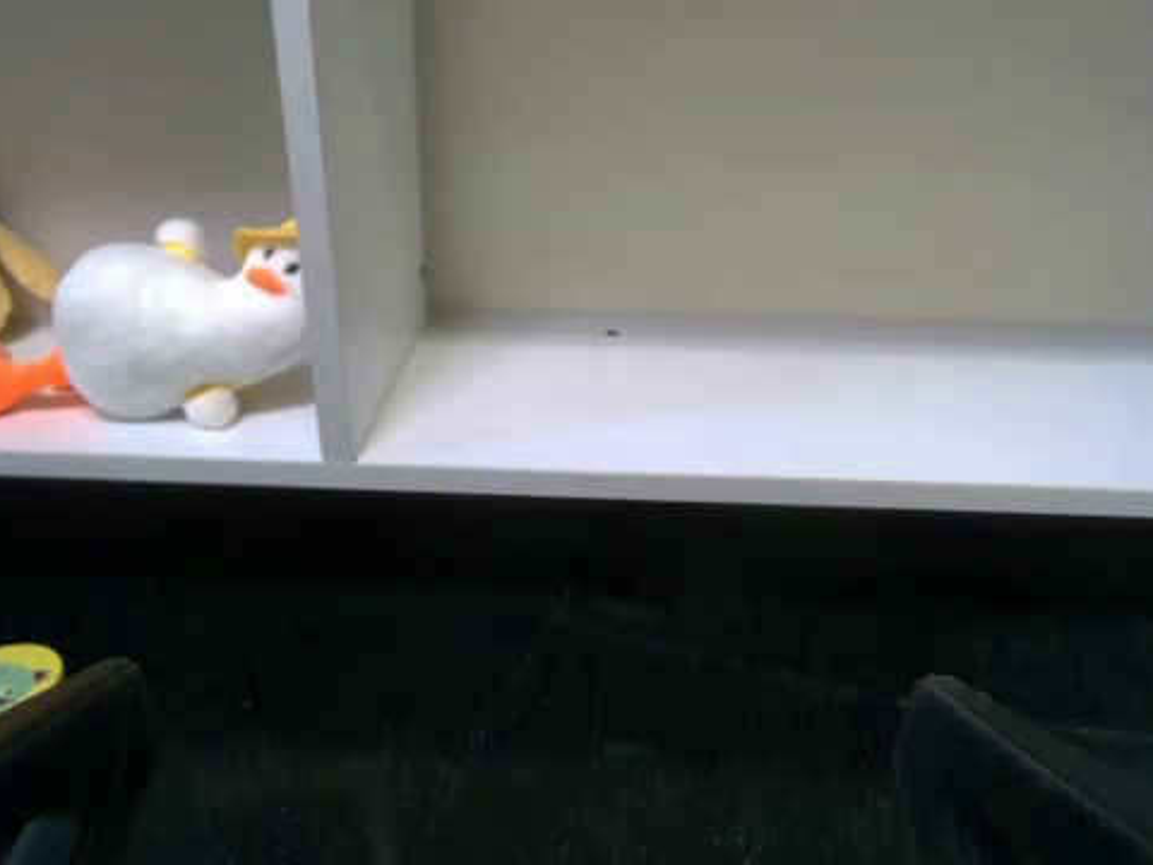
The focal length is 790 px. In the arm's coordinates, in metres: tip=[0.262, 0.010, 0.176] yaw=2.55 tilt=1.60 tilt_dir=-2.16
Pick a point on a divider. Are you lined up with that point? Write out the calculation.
Divider: at (351, 217)
Spot straight below the gripper: below the picture
Gap right in the picture ~ -0.077 m
Gap up in the picture ~ 0.249 m
Picture right, in the arm's axes = (cos(yaw), sin(yaw)) = (cos(2.55), sin(2.55)) = (-0.830, 0.558)
Picture up, in the arm's axes = (-sin(yaw), cos(yaw)) = (-0.558, -0.830)
Move = gap right * picture right + gap up * picture up = -0.077 * (-0.830, 0.558) + 0.249 * (-0.558, -0.830) = (-0.075, -0.250) m
New position = tip + move = (0.262, 0.010) + (-0.075, -0.250) = (0.187, -0.240) m
Length of the move = sqrt((-0.075)**2 + (-0.250)**2) = 0.261 m
Lined up (within 0.02 m)? 0.261 >= 0.02, so no
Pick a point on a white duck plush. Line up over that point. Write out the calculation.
White duck plush: at (174, 325)
Spot straight below the gripper: below the picture
Gap right in the picture ~ -0.159 m
Gap up in the picture ~ 0.247 m
Picture right, in the arm's axes = (cos(yaw), sin(yaw)) = (cos(2.55), sin(2.55)) = (-0.830, 0.558)
Picture up, in the arm's axes = (-sin(yaw), cos(yaw)) = (-0.558, -0.830)
Move = gap right * picture right + gap up * picture up = -0.159 * (-0.830, 0.558) + 0.247 * (-0.558, -0.830) = (-0.006, -0.294) m
New position = tip + move = (0.262, 0.010) + (-0.006, -0.294) = (0.256, -0.284) m
Length of the move = sqrt((-0.006)**2 + (-0.294)**2) = 0.294 m
Lined up before moving (within 0.02 m)? 0.294 >= 0.02, so no
